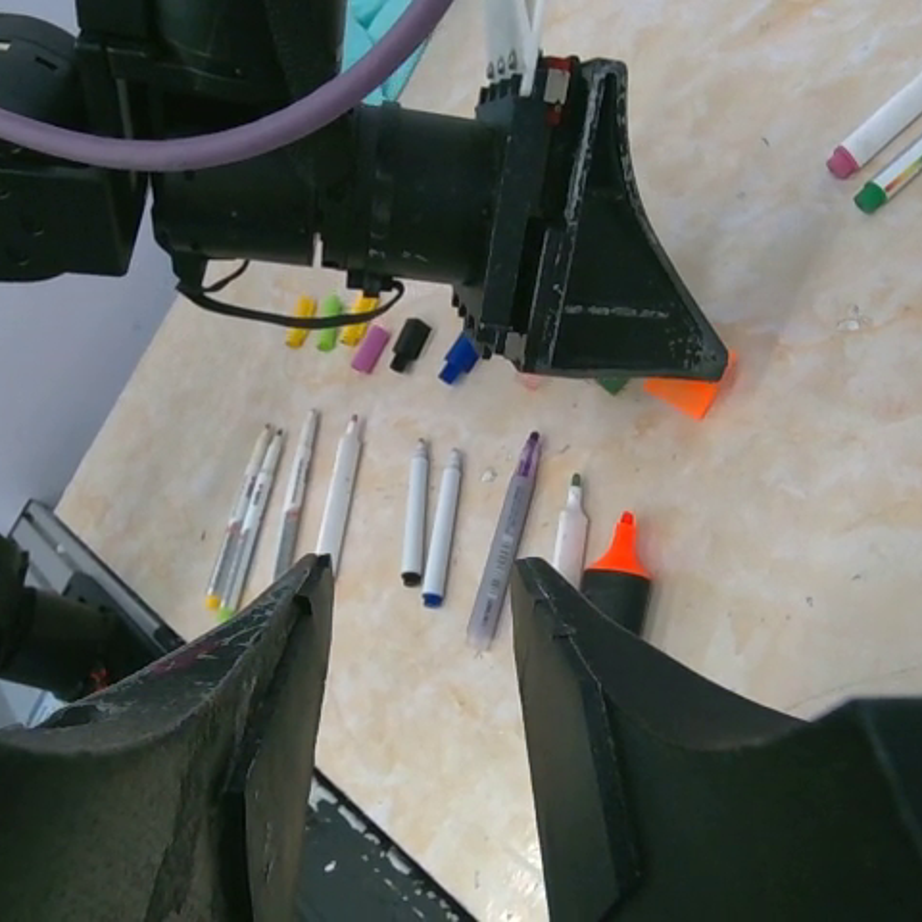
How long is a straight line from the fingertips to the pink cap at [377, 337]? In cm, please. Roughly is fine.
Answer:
~35 cm
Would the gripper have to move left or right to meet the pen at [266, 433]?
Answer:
left
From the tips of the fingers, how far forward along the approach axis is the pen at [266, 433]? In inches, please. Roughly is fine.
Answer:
~11 in
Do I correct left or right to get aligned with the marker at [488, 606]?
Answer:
right
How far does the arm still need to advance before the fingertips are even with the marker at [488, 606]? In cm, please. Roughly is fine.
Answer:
~9 cm
